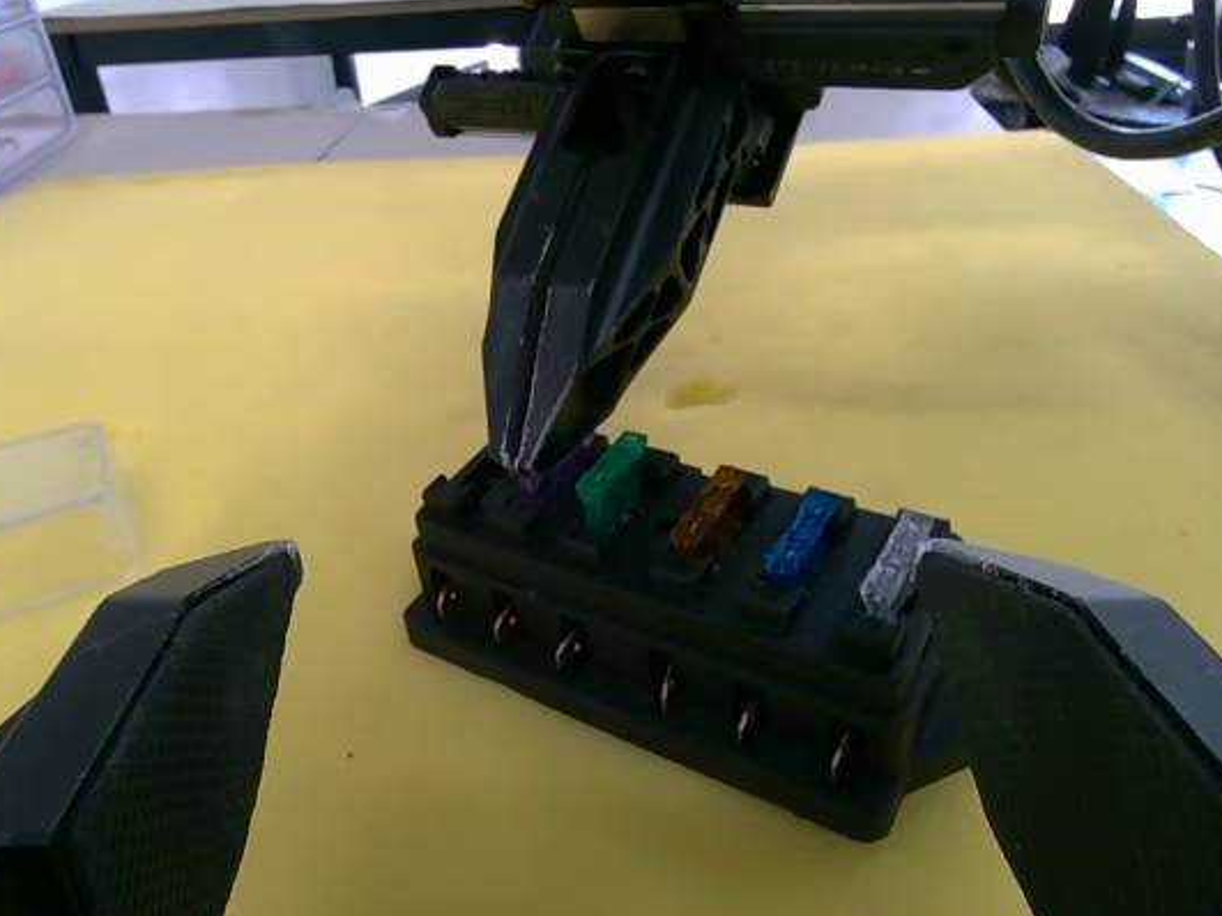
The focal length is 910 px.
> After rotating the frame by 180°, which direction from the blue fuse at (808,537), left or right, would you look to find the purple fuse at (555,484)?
right
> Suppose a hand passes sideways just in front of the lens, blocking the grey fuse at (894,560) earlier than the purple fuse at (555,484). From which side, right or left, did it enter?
right
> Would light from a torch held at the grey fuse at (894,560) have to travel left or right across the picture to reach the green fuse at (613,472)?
left
